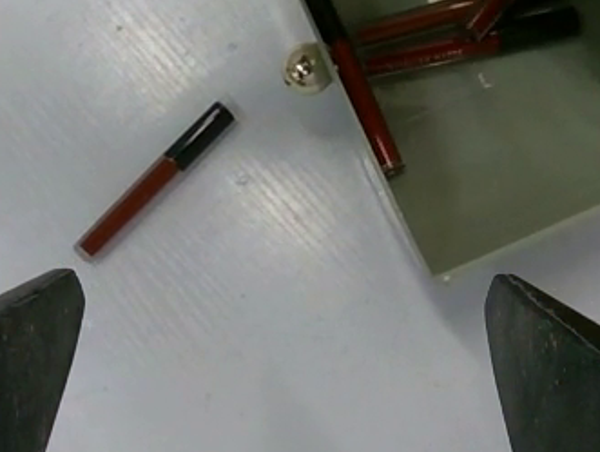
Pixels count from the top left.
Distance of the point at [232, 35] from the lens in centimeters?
about 37.1cm
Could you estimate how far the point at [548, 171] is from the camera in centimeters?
about 30.3cm
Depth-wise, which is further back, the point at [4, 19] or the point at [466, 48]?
the point at [4, 19]
